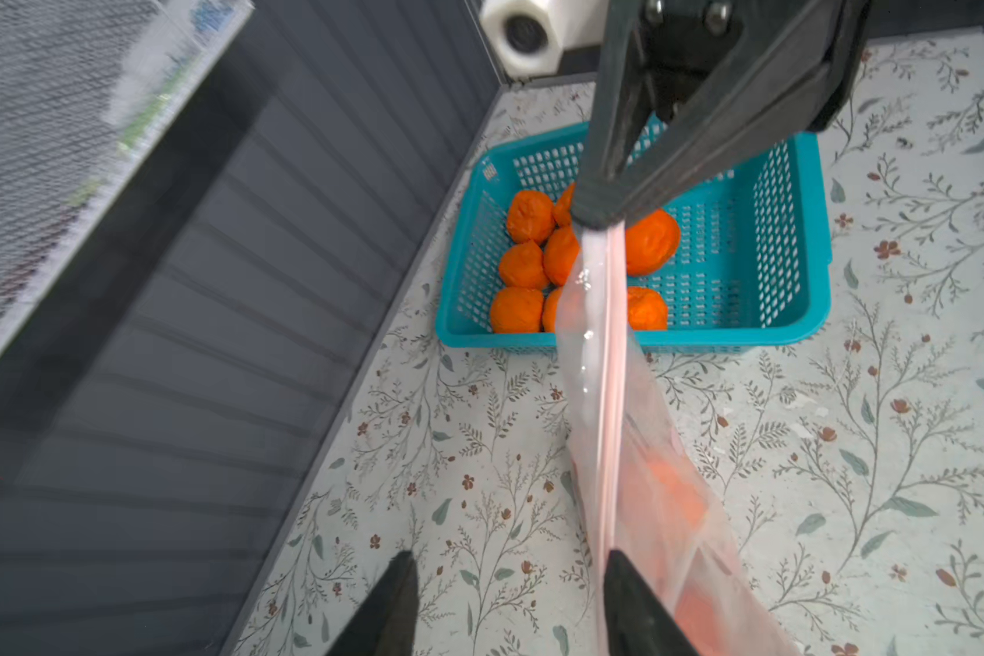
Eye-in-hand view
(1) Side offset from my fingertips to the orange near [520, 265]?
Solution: Right: 0.017 m.
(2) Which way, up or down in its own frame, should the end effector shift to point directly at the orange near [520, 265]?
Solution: Down.
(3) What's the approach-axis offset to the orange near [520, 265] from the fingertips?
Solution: ~0.407 m.
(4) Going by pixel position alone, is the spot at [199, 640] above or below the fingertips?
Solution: Below.
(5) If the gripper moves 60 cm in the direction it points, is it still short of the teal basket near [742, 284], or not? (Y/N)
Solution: N.
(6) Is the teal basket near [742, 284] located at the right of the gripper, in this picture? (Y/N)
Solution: Y.
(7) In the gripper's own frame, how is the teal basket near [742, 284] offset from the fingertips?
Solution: Right: 0.247 m, down: 0.042 m, forward: 0.334 m.
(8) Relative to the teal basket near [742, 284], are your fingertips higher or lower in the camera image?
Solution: Lower.
